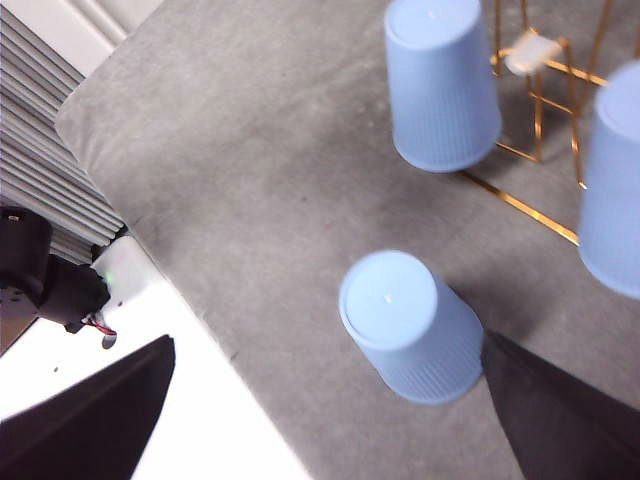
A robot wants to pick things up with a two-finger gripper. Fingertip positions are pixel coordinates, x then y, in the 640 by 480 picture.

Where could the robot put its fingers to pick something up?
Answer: [[359, 372], [457, 278]]

